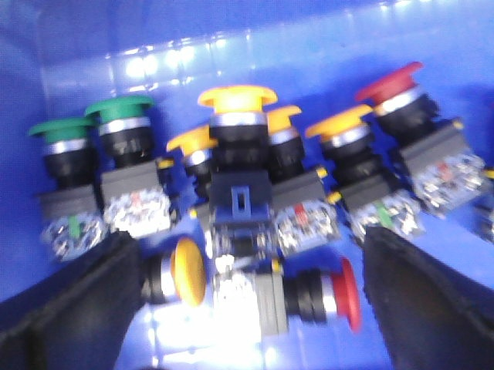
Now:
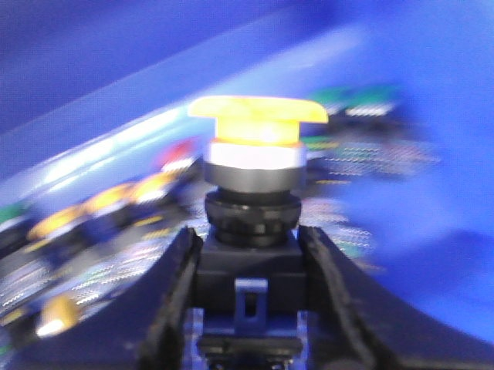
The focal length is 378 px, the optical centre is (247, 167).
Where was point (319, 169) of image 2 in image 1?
out of view
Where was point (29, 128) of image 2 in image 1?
out of view
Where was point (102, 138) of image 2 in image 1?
[286, 26]
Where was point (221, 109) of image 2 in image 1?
moved
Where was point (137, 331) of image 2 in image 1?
on the gripper
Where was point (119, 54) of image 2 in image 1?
out of view
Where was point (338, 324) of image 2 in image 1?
on the gripper
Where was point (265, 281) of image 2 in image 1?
moved
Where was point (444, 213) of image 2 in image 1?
out of view
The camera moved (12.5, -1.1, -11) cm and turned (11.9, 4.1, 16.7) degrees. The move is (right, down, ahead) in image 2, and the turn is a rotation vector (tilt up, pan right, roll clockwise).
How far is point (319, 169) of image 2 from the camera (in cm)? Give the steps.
Same point in image 1: out of view, so can't triangulate
Depth ~ 31.6 cm
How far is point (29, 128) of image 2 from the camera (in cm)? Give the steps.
Same point in image 1: out of view, so can't triangulate
Depth ~ 36.3 cm
